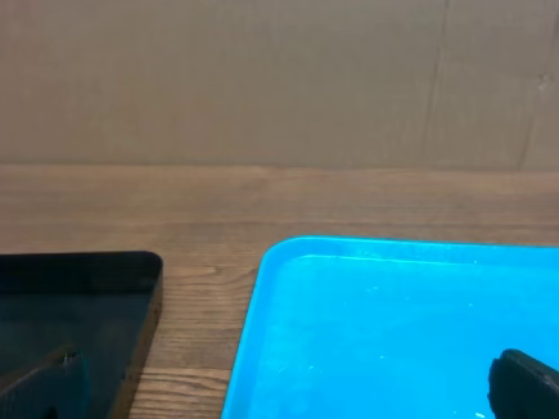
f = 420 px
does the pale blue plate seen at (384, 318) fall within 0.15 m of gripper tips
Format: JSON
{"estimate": false}

